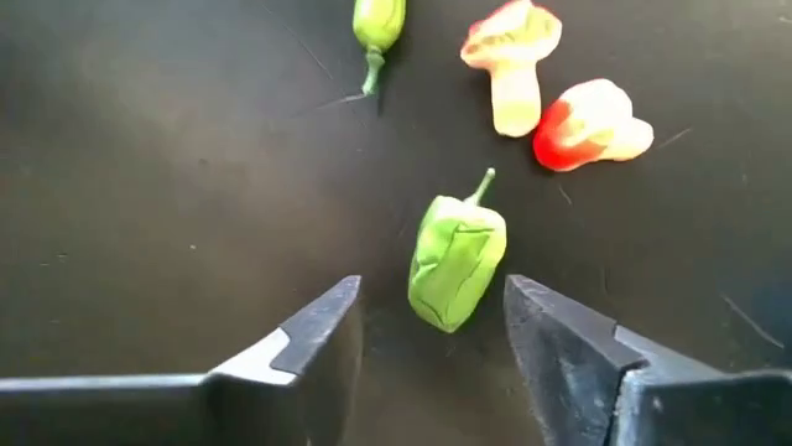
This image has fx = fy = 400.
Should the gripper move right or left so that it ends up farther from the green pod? right
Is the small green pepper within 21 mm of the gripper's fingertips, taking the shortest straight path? Yes.
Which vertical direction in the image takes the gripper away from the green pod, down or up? down
